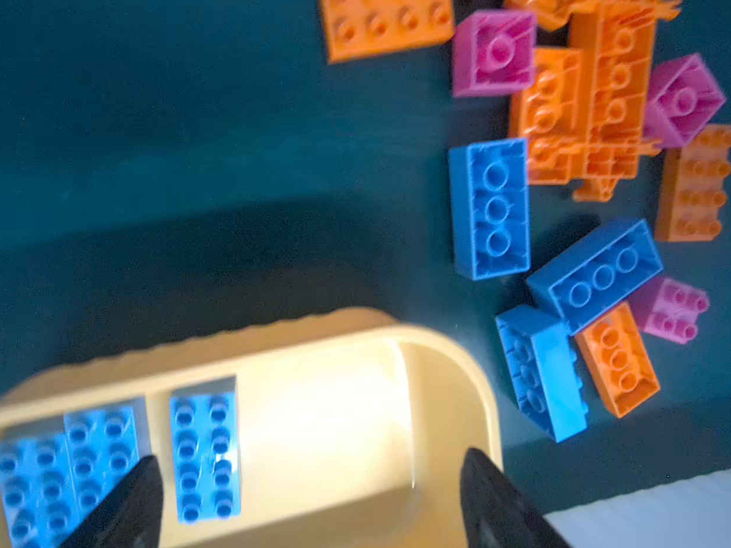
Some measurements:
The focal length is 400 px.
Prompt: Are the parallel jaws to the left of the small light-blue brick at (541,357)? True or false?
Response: true

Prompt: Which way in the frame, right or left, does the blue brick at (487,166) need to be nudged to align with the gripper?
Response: left

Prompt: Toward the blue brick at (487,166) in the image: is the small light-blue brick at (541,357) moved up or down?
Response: up

